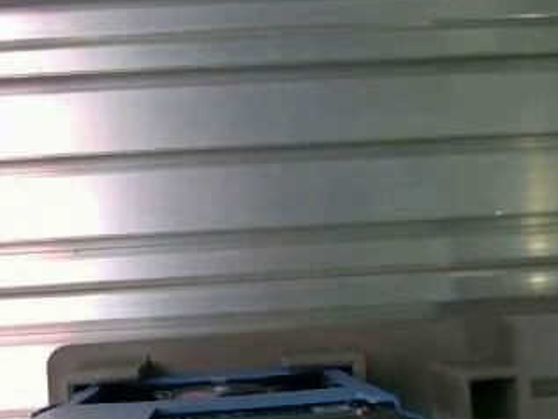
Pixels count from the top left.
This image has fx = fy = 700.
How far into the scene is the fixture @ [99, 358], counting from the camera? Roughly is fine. Looks like 31 centimeters.
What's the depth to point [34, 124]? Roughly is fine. 33 centimeters from the camera.
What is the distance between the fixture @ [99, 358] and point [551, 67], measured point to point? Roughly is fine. 26 centimeters
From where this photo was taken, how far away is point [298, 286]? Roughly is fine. Point [298, 286] sits about 33 centimeters away.
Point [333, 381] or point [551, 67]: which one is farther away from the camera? Point [551, 67] sits farther back.
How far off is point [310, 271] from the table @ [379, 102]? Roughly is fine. Roughly 9 centimeters.
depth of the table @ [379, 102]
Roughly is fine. 34 centimeters.
